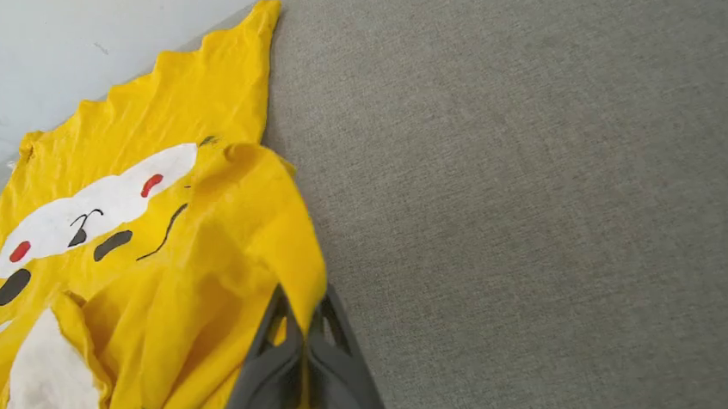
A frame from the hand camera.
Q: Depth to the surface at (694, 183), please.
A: I'd say 20.0cm.
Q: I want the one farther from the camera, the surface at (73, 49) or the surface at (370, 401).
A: It would be the surface at (73, 49).
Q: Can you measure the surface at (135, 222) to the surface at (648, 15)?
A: Estimated: 32.6cm.
